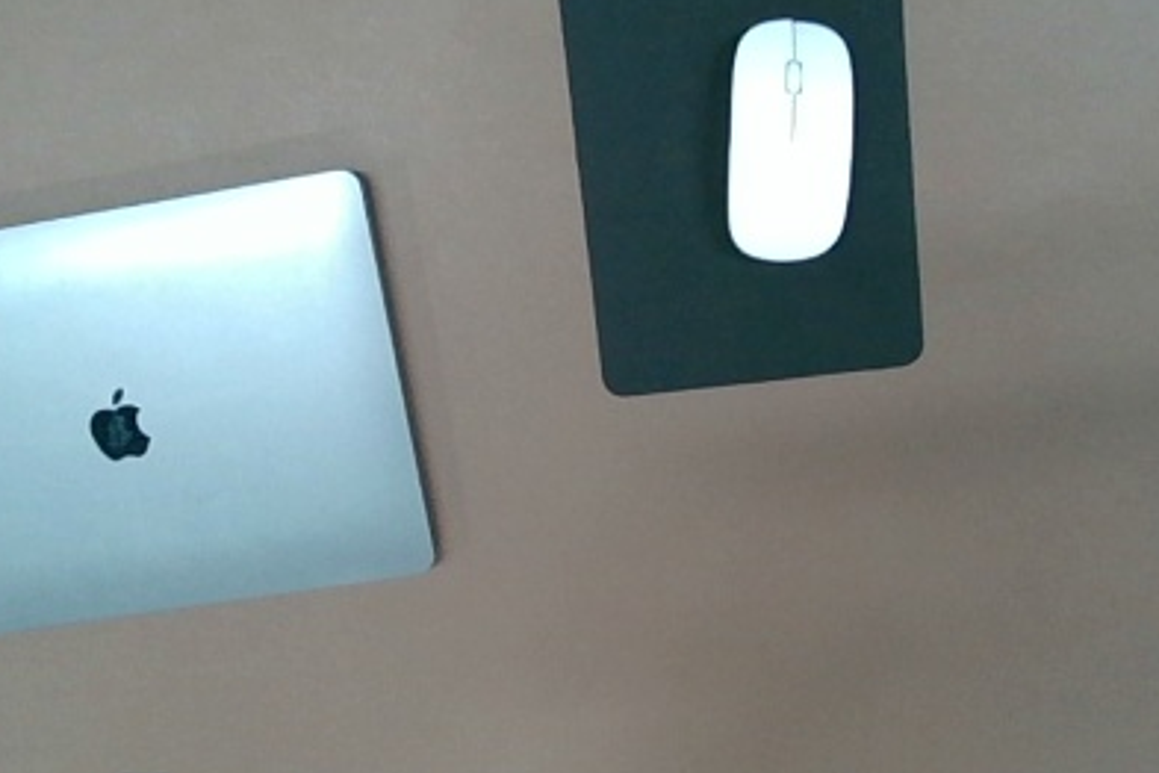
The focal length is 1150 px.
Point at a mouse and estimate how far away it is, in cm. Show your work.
Pixel: (791, 140)
Edge pixels: (786, 261), (795, 23)
Size in pixels = sqrt((795 - 786)^2 + (261 - 23)^2) = 238 px
Physical size: about 11.2 cm
Depth = focal length * physical size / size in pixels = 1150 * 11.2 / 238 = 54.1 cm
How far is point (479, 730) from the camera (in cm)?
63.6
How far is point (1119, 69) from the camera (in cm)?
55.5
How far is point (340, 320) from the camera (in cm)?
57.9
